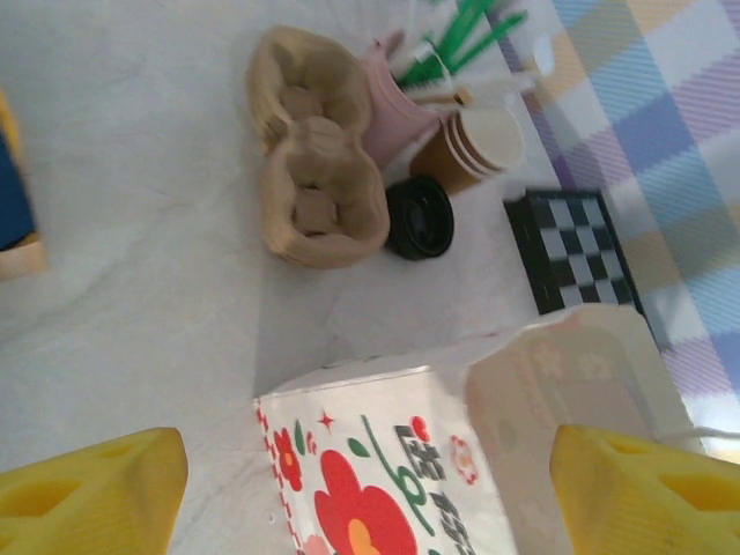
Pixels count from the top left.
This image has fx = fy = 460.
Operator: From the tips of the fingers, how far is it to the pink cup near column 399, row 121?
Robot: About 39.6 cm.
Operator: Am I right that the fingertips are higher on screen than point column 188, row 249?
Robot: No.
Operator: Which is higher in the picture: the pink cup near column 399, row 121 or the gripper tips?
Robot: The pink cup near column 399, row 121.
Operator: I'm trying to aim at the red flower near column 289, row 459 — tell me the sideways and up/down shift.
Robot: 5.4 cm to the left, 19.0 cm down.
